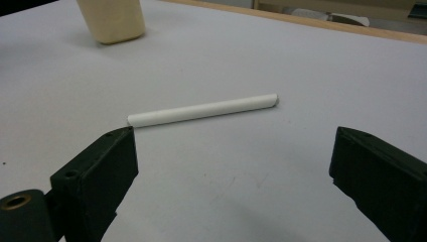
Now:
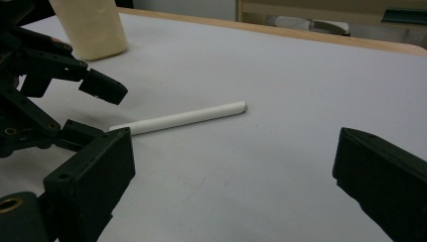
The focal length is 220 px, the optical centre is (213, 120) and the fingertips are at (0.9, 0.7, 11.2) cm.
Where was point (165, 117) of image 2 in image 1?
[188, 107]
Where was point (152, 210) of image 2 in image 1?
[176, 211]
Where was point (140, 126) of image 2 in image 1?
[160, 116]
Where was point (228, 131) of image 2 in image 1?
[257, 126]
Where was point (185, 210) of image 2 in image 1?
[213, 213]
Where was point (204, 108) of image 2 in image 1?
[232, 99]
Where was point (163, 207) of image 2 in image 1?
[188, 208]
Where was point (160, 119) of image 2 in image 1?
[183, 109]
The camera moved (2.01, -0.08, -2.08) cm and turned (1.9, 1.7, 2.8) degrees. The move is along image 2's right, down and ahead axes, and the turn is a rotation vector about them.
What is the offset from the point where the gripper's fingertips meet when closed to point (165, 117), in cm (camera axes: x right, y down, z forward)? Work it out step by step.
In image 1: (188, 107)
Lens distortion: small
With the camera's turn undone = (188, 107) rotated by (-1.9, -1.7, -2.8) degrees = (181, 116)
Shift in x = 181 - 165 = 16 px
Pixels from centre = 181 - 213 = -32 px
Depth = (focal length * move right - pixels from centre * move ahead) / shift = (220 * 2.01 - (-32) * (-2.08)) / 16 = (442.2 - 66.56) / 16 = 375.64 / 16 = 23.5 cm
Right of the camera = (x - centre x) * depth / focal length = (165 - 213) * 23.5 / 220 = -5.1 cm
Down from the camera = (y - centre y) * depth / focal length = (117 - 120) * 23.5 / 220 = -0.3 cm
From the fingertips = (right, down, depth) - fingertips = (-5.1, -0.3, 23.5) - (0.9, 0.7, 11.2) = (-6.0, -1.0, 12.3) cm
Would closing now pinch that exact spot? no
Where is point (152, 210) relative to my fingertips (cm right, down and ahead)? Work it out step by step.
In image 1: (176, 211)
Lens distortion: small
With the camera's turn undone = (176, 211) rotated by (-1.9, -1.7, -2.8) degrees = (173, 222)
Shift in x = 173 - 152 = 21 px
Pixels from centre = 173 - 213 = -40 px
Depth = (focal length * move right - pixels from centre * move ahead) / shift = (220 * 2.01 - (-40) * (-2.08)) / 21 = (442.2 - 83.2) / 21 = 359 / 21 = 17.1 cm
Right of the camera = (x - centre x) * depth / focal length = (152 - 213) * 17.1 / 220 = -4.7 cm
Down from the camera = (y - centre y) * depth / focal length = (210 - 120) * 17.1 / 220 = 7.0 cm
From the fingertips = (right, down, depth) - fingertips = (-4.7, 7.0, 17.1) - (0.9, 0.7, 11.2) = (-5.6, 6.3, 5.9) cm
Would closing now pinch that exact spot? no
